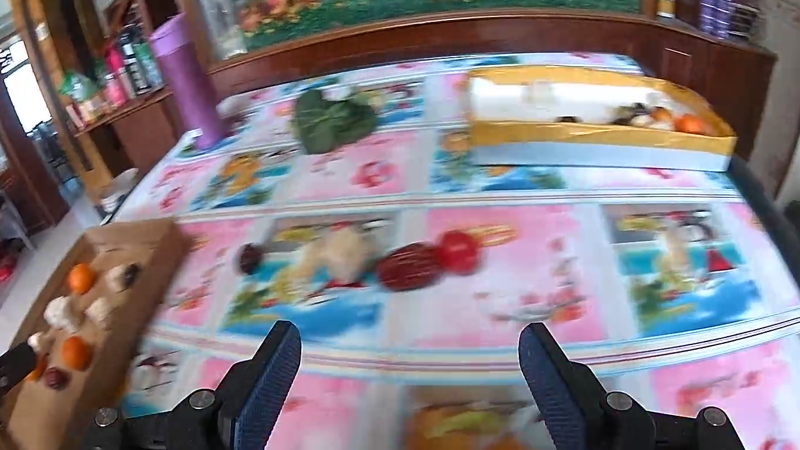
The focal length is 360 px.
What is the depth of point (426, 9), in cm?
112.4
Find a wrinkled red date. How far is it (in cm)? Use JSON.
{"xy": [410, 270], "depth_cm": 23.4}
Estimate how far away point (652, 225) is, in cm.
24.6
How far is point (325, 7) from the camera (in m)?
1.161
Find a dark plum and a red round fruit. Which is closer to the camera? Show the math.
Dark plum: pixel (249, 258), depth ≈ 27.6 cm
Red round fruit: pixel (461, 250), depth ≈ 23.4 cm
Depths: 23.4 < 27.6
Closer: red round fruit
